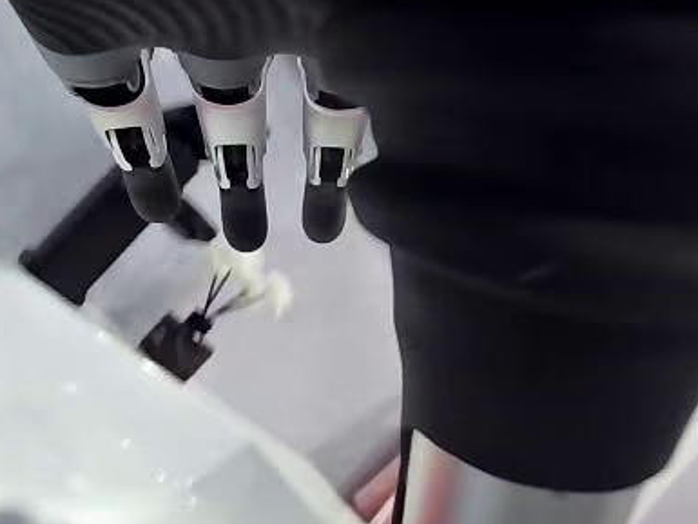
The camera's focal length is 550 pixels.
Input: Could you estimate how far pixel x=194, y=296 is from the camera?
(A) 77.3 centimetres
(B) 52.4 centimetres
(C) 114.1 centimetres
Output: (B) 52.4 centimetres
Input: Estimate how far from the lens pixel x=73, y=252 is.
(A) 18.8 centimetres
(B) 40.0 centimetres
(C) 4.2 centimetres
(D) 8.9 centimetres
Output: (B) 40.0 centimetres
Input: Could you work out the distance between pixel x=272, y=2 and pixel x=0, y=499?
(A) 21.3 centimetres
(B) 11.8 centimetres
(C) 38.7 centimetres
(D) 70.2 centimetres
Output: (C) 38.7 centimetres
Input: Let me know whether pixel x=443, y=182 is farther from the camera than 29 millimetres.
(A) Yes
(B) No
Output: (A) Yes
